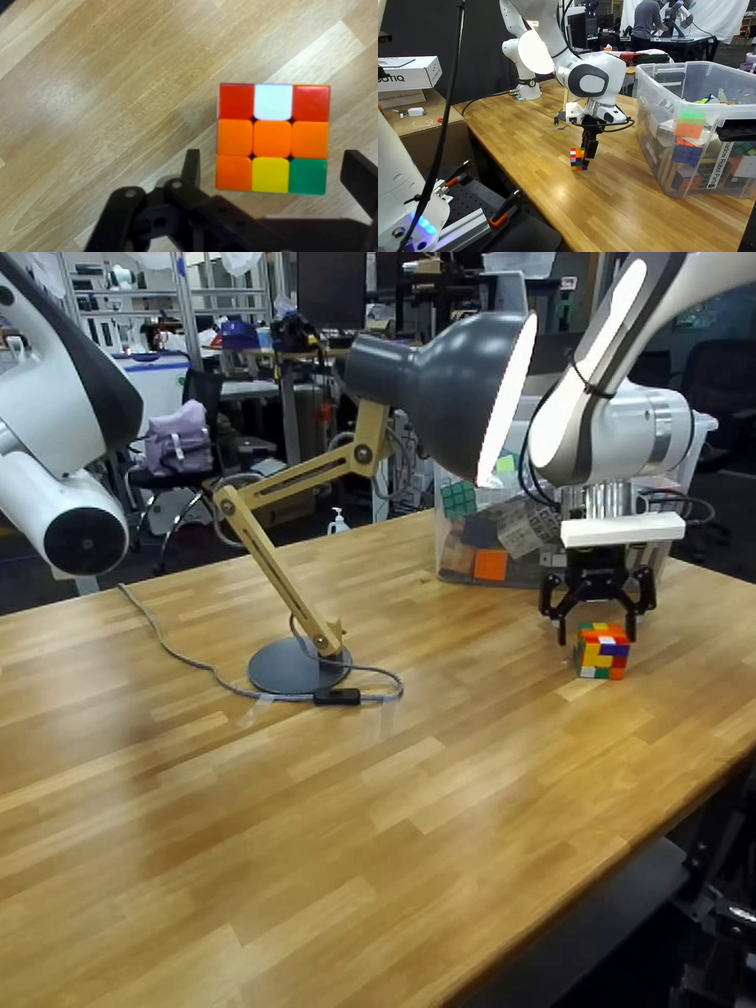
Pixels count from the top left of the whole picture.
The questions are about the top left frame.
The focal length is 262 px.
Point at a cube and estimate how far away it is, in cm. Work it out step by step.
Pixel: (272, 138)
Opposite edges: (217, 136), (327, 140)
Span in the image = √((327 - 217)² + (140 - 136)²) = 110 px
Actual span ≈ 5.7 cm
Distance from the camera = focal length · actual span / span in the image = 262 · 5.7 / 110 = 13.6 cm
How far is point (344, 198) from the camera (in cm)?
19.0
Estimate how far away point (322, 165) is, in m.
0.135
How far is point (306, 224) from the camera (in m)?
0.094
